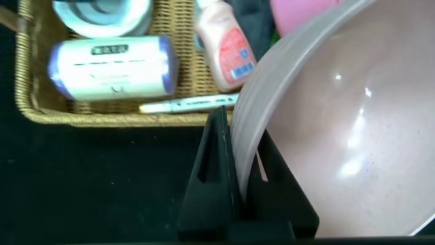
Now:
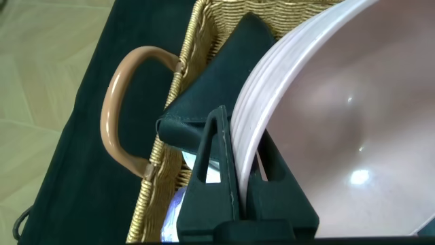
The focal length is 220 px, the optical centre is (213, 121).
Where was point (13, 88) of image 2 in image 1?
out of view
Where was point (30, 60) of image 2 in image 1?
out of view
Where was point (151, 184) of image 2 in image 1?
[30, 38]
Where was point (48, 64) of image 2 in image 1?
out of view
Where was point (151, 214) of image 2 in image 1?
[40, 69]
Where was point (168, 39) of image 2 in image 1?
out of view
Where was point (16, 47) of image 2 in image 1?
out of view
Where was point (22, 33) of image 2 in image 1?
out of view
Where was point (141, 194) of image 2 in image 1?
[20, 46]
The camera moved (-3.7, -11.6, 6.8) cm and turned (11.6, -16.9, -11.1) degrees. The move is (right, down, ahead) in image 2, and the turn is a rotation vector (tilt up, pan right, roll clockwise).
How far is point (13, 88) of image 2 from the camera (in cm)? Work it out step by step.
In image 1: out of view, so can't triangulate
Estimated depth: about 128.2 cm
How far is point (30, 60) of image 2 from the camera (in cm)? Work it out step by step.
In image 1: out of view, so can't triangulate
Estimated depth: about 134.1 cm
